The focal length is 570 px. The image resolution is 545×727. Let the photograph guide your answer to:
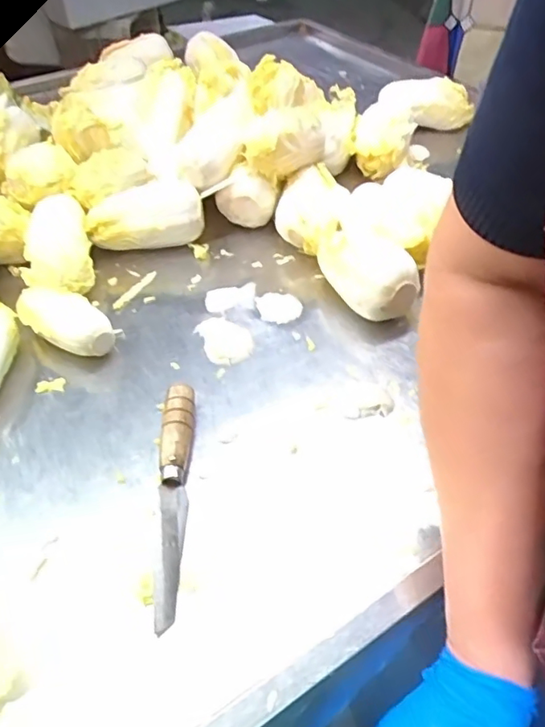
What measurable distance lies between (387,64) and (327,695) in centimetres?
110.8

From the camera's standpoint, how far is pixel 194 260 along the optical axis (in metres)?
0.673

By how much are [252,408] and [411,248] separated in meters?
0.243

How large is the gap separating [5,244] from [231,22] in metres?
2.168

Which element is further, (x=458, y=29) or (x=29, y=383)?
(x=458, y=29)

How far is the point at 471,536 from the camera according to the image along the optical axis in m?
0.310

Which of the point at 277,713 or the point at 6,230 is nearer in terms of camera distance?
the point at 277,713

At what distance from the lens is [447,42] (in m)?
1.407

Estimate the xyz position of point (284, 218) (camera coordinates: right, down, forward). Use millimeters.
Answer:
(14, -165, 645)

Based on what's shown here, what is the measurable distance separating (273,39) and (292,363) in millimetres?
891

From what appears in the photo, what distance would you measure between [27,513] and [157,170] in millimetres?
434

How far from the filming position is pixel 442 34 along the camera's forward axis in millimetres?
1391

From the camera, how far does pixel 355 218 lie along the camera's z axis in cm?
63.2

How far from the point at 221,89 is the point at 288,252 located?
0.247 metres

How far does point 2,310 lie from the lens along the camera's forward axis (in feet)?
1.819

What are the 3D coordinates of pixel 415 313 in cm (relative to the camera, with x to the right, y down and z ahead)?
(14.7, -5.2, 58.4)

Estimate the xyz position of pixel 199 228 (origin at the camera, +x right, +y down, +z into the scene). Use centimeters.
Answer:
(-8.7, -16.1, 67.8)

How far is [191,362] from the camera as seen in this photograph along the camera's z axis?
563 millimetres

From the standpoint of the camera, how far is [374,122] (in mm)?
784

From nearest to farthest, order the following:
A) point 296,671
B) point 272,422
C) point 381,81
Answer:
point 296,671 → point 272,422 → point 381,81

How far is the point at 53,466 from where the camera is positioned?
482 millimetres

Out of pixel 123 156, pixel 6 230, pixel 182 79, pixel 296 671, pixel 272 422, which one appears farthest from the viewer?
pixel 182 79

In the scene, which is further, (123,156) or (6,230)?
(123,156)
